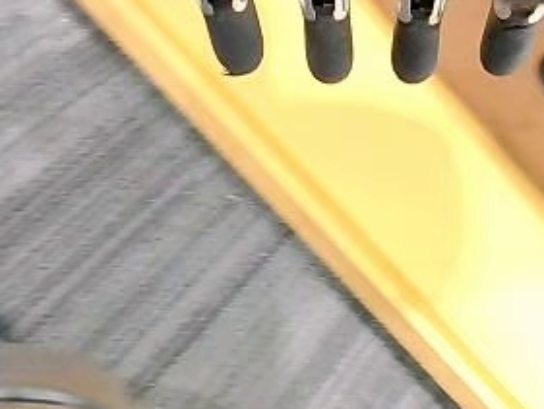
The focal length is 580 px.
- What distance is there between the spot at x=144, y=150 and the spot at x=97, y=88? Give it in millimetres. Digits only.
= 67
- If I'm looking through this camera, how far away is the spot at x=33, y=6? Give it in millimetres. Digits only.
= 552
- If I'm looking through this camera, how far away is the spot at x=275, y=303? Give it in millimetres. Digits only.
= 582
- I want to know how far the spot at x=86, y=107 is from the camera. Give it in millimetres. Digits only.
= 554
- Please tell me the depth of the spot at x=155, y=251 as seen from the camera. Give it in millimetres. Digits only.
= 556
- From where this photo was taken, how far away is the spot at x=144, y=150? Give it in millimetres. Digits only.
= 563
